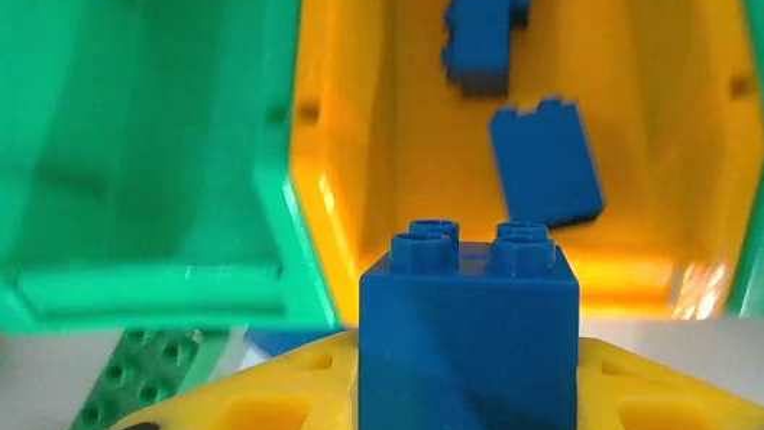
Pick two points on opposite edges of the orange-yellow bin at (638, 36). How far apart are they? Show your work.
Physical span ≈ 12.0 cm
Edge pixels: (298, 61), (753, 61)
Span in pixels = 753 − 298 = 455 px
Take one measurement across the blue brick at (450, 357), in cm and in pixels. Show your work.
Physical span ≈ 3.0 cm
Edge pixels: (361, 357), (576, 357)
Span in pixels = 576 − 361 = 215 px
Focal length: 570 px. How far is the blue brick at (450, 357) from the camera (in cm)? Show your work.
Depth = focal length × physical span ÷ span in pixels = 570 × 3.0 ÷ 215 = 8.0 cm
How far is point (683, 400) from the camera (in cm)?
7.0
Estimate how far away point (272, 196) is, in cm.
15.3
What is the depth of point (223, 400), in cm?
7.1
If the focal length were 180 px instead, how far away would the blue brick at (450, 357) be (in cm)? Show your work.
Depth = focal length × physical span ÷ span in pixels = 180 × 3.0 ÷ 215 = 2.5 cm
